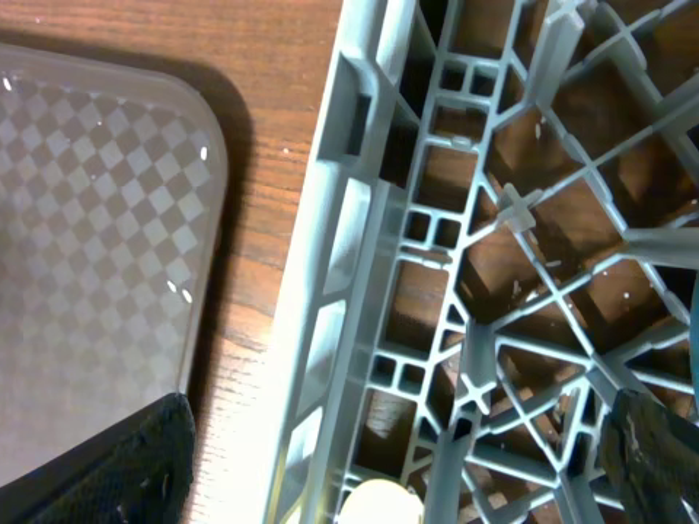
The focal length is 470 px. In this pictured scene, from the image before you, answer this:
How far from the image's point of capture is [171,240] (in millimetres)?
259

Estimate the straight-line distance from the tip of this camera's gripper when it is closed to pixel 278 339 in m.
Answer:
0.05

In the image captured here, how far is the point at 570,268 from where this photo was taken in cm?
20.4

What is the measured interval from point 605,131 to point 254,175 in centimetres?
16.7

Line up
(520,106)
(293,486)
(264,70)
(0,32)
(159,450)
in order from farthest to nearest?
(0,32)
(264,70)
(520,106)
(293,486)
(159,450)

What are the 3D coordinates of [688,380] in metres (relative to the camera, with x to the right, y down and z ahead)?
(0.138, 0.048, 0.179)

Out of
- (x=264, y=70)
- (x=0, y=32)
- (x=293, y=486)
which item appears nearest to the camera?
(x=293, y=486)

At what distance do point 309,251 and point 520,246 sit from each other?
0.12 m

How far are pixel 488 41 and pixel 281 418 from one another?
17.9 cm

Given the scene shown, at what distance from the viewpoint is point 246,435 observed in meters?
0.25

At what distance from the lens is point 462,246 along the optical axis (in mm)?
200

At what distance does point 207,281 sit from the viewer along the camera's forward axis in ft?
0.82

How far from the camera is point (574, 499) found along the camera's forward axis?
0.17 m

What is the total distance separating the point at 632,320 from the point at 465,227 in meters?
0.09

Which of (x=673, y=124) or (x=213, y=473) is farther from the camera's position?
(x=213, y=473)

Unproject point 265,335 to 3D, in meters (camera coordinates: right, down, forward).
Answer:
(-0.042, 0.038, 0.248)

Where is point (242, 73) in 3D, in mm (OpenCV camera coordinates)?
(-53, -95, 244)

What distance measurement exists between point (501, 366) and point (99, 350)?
8.57 inches

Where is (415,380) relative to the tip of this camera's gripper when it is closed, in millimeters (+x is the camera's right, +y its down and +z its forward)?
(23, 21, 123)

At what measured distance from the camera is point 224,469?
0.850 ft

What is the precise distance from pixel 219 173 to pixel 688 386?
23.2cm

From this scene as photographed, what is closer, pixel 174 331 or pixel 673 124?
pixel 673 124

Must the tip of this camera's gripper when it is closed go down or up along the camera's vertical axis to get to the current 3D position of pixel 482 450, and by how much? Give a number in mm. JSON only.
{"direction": "down", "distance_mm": 50}

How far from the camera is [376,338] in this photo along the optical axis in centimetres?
21.3

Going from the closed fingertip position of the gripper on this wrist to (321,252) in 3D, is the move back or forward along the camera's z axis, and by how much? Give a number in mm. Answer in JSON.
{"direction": "forward", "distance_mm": 38}

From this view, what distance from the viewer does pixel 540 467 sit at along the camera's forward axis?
0.655 ft

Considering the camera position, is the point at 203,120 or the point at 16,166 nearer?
the point at 203,120
